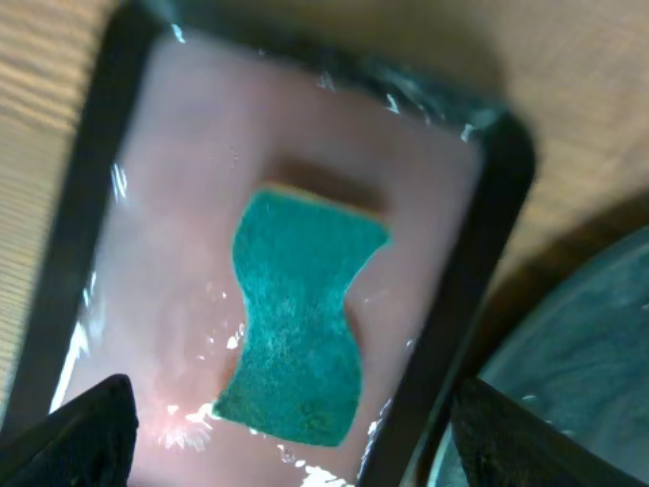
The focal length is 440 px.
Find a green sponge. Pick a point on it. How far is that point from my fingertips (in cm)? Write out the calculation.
Where the fingertips would meet: at (290, 399), depth ≈ 9.5 cm
Green sponge: at (308, 241), depth ≈ 19.6 cm
Ahead = object depth − fingertip depth = 19.6 − 9.5 = 10.1 cm
Right of the fingertips ≈ 0.7 cm
Down from the fingertips ≈ -3.5 cm
Straight-line distance = √(ahead² + right² + down²) = √(10.1² + 0.7² + (-3.5)²) = 10.7 cm
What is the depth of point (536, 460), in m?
0.07
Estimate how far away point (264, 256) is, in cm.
20.0
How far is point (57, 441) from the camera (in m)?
0.07
